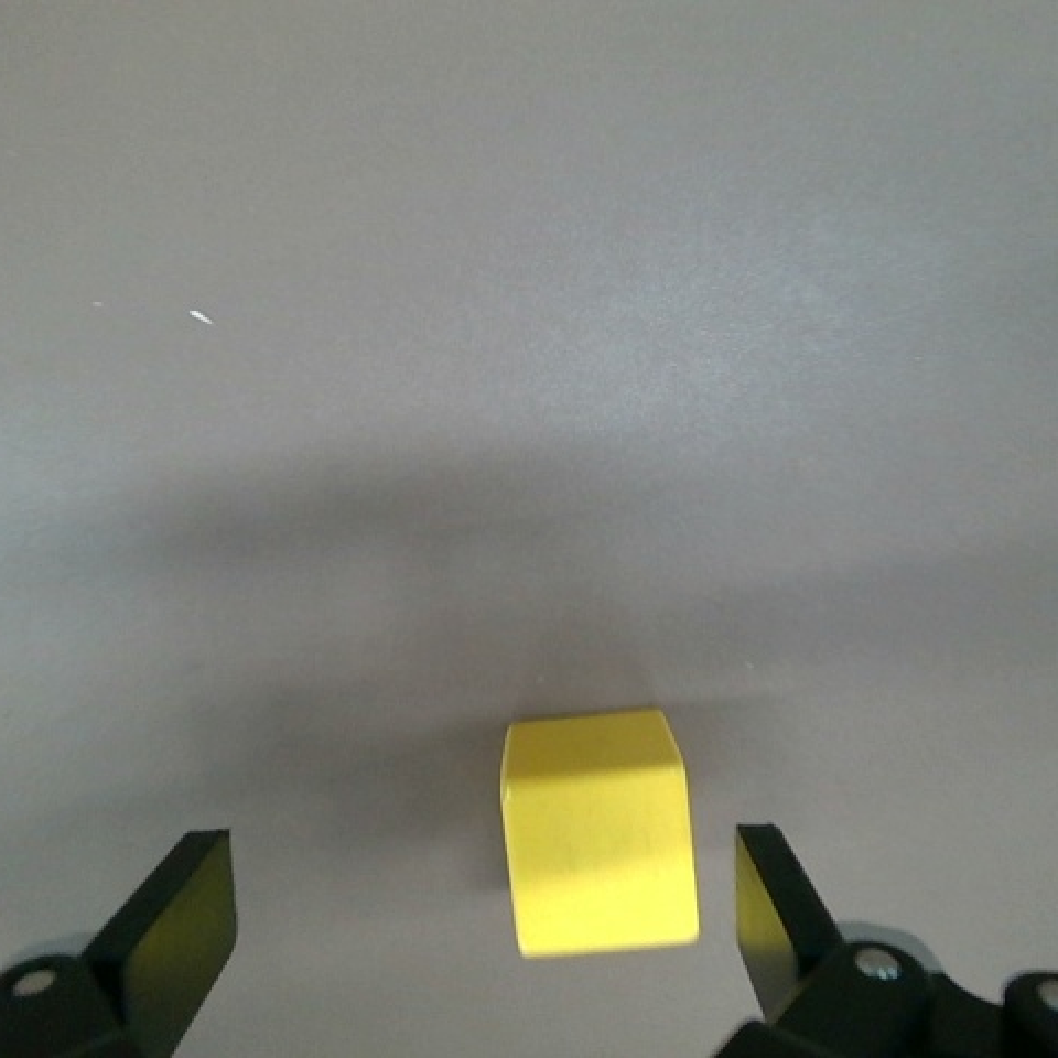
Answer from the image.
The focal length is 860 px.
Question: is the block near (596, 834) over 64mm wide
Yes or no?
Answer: no

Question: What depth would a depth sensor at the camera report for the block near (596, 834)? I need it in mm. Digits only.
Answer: 229

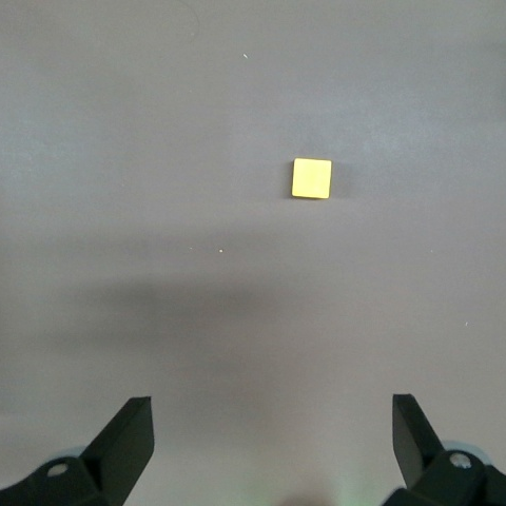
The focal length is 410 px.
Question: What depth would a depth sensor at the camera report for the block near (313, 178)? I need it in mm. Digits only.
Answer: 549

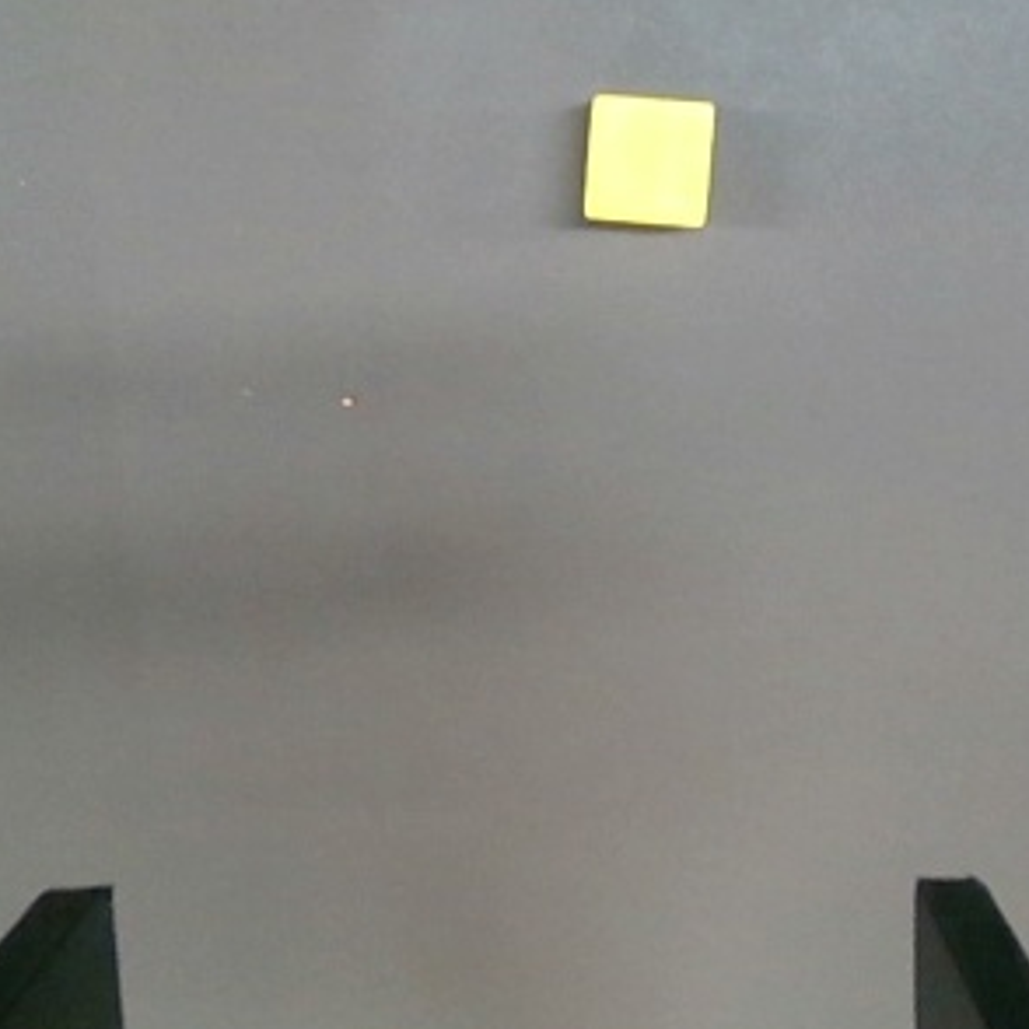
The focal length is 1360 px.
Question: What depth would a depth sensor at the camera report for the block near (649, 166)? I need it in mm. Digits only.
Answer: 549

